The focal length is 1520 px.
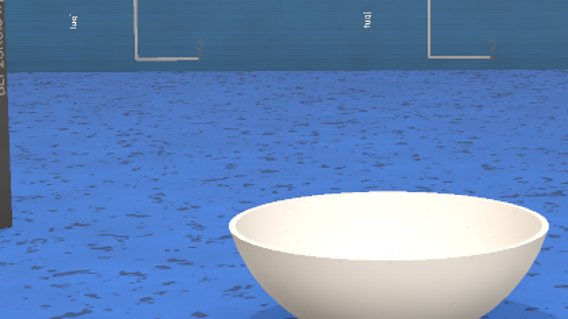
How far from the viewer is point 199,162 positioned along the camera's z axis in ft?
3.75

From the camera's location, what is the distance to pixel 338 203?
770 millimetres

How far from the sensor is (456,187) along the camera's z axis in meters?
1.03

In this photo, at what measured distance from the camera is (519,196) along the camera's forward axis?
1.00 metres
